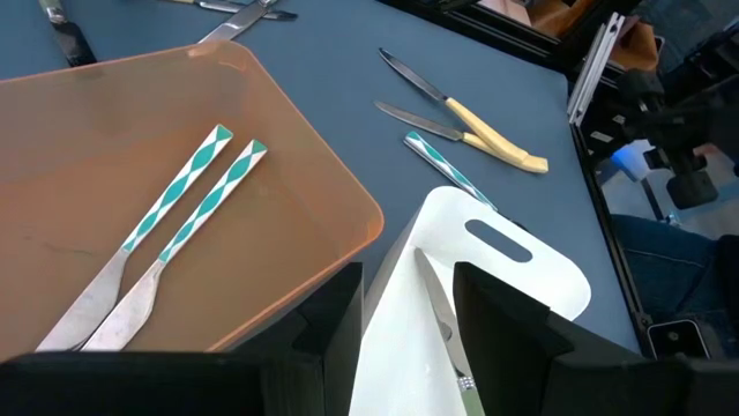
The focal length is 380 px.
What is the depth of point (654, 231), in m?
0.602
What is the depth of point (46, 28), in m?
0.301
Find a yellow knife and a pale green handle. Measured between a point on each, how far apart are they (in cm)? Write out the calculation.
Yellow knife: pixel (501, 148), depth ≈ 41.9 cm
Pale green handle: pixel (219, 138), depth ≈ 29.5 cm
Difference in the image plane ≈ 26.6 cm
Depth difference = 41.9 − 29.5 = 12.4 cm
Total distance = √(difference in the image plane² + depth difference²) = √(26.6² + 12.4²) = 29.3 cm
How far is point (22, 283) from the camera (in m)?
0.215
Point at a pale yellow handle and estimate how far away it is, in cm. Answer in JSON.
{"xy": [535, 163], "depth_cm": 43.2}
